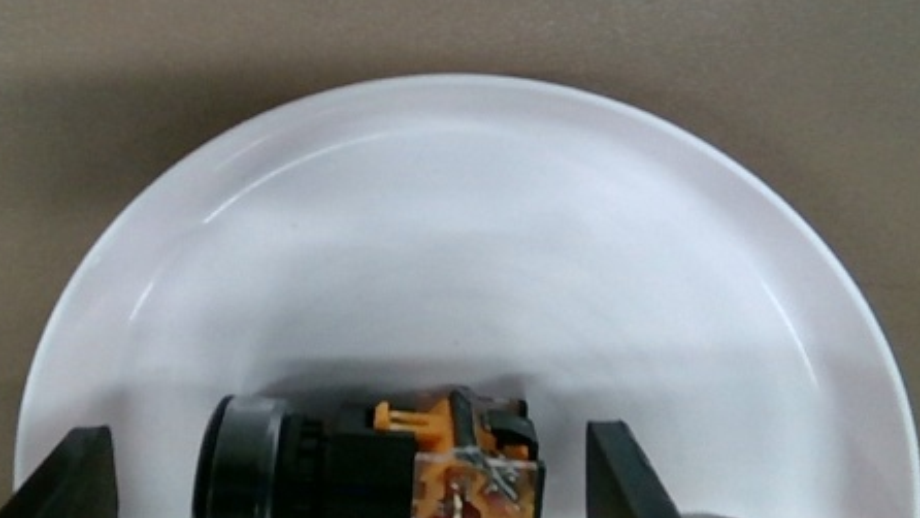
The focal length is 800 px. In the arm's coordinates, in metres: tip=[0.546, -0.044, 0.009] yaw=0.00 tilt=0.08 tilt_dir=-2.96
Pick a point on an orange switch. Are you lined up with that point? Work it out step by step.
Orange switch: pixel (380, 506)
Spot straight below the gripper: (350, 438)
Error right in the image ≈ 0.008 m
Error up in the image ≈ -0.007 m
Image right, in the arm's axes = (cos(yaw), sin(yaw)) = (cos(0.00), sin(0.00)) = (1.000, 0.000)
Image up, in the arm's axes = (-sin(yaw), cos(yaw)) = (0.000, 1.000)
Move = error right × image right + error up × image up = 0.008 × (1.000, 0.000) + (-0.007) × (0.000, 1.000) = (0.008, -0.007) m
New position = tip + move = (0.546, -0.044) + (0.008, -0.007) = (0.554, -0.051) m
Length of the move = √(0.008² + (-0.007)²) = 0.011 m
Lined up (within 0.02 m)? 0.011 < 0.02, so yes
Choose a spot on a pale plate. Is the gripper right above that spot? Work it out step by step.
Pale plate: pixel (562, 248)
Spot straight below the gripper: (350, 438)
Error right in the image ≈ 0.044 m
Error up in the image ≈ 0.037 m
Image right, in the arm's axes = (cos(yaw), sin(yaw)) = (cos(0.00), sin(0.00)) = (1.000, 0.000)
Image up, in the arm's axes = (-sin(yaw), cos(yaw)) = (0.000, 1.000)
Move = error right × image right + error up × image up = 0.044 × (1.000, 0.000) + 0.037 × (0.000, 1.000) = (0.044, 0.037) m
New position = tip + move = (0.546, -0.044) + (0.044, 0.037) = (0.590, -0.007) m
Length of the move = √(0.044² + 0.037²) = 0.057 m
Lined up (within 0.02 m)? 0.057 ≥ 0.02, so no
